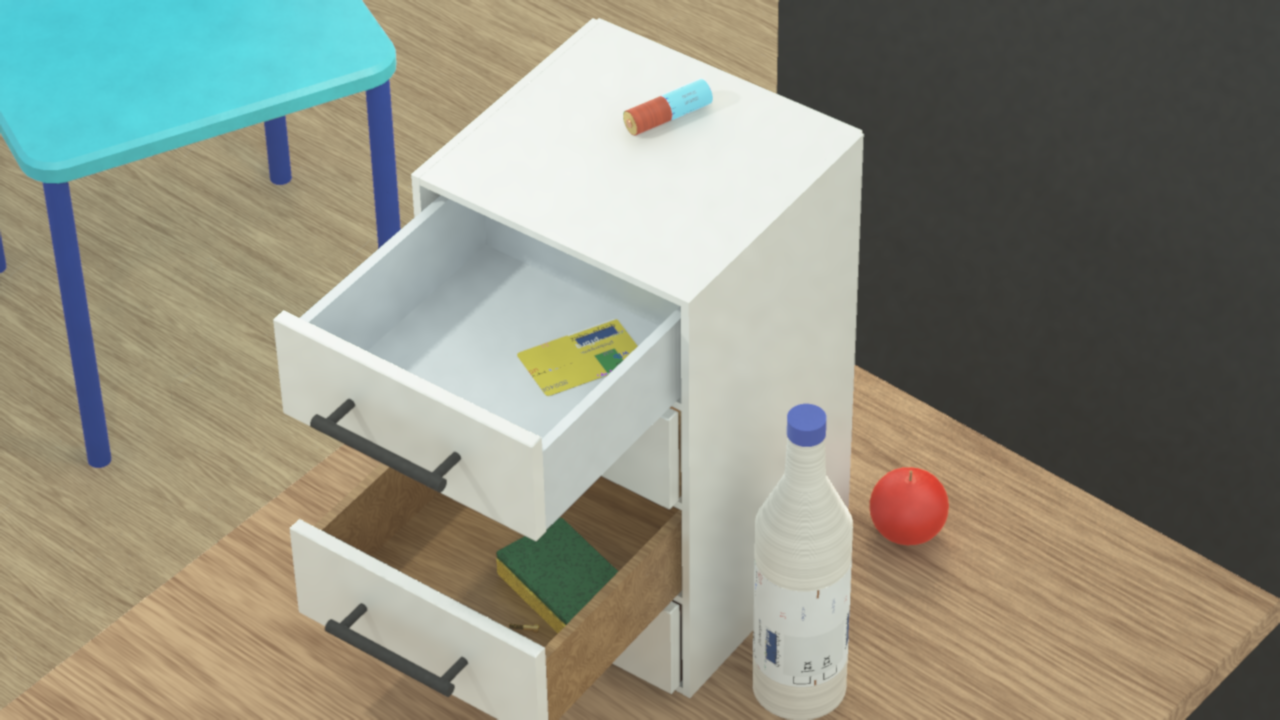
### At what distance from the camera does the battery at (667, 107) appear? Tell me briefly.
About 9.1 feet from the camera.

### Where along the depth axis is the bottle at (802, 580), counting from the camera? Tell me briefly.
Estimated at 9.1 feet.

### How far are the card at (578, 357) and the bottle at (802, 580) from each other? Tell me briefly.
My estimate is 0.8 feet.

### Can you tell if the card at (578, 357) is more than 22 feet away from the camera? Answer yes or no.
no

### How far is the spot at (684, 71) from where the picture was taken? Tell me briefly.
9.3 feet, roughly.

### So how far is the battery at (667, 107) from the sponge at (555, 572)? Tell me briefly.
Estimated: 1.2 feet.

